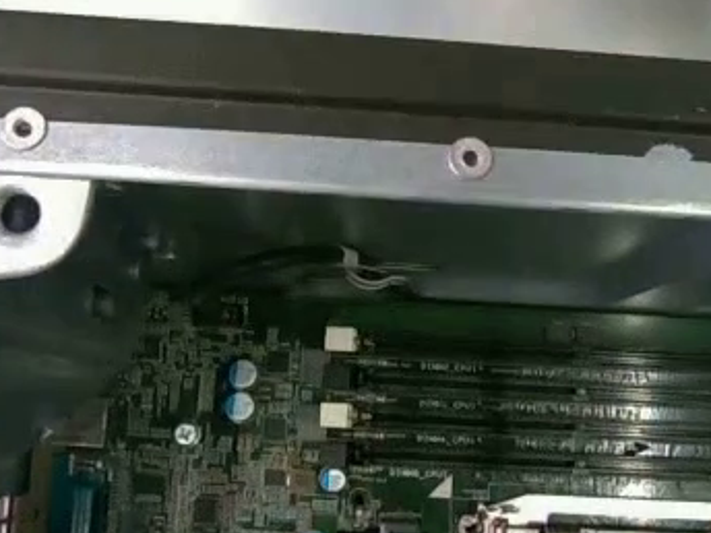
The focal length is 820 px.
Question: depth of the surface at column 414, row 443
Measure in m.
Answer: 0.236

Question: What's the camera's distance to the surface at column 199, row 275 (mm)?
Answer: 210

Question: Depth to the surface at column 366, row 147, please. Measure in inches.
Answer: 3.6

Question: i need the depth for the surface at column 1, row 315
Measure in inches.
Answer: 4.2

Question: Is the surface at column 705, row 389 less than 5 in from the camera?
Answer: no

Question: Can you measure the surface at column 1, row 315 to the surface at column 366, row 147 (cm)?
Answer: 5.4

